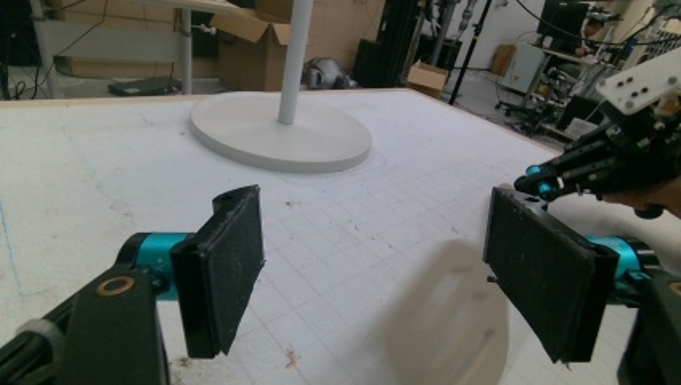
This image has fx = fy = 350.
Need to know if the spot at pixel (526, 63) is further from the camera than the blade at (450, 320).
yes
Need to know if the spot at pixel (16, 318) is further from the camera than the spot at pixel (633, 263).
yes
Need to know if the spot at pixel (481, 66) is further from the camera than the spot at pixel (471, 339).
yes
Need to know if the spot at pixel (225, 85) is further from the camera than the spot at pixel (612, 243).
yes
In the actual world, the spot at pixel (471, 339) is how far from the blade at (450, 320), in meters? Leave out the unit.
0.016
